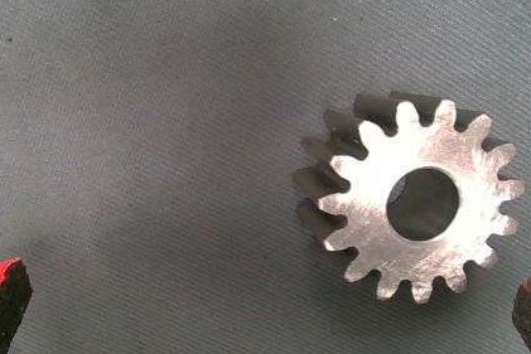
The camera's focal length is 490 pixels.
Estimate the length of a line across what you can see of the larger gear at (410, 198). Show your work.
Real span ≈ 4.1 cm
Edge pixels: (299, 186), (497, 208)
Apparent span = √((497 - 299)² + (208 - 186)²) = 199 px
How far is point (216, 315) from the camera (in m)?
0.13
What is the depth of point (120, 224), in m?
0.12
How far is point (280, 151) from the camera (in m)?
0.12
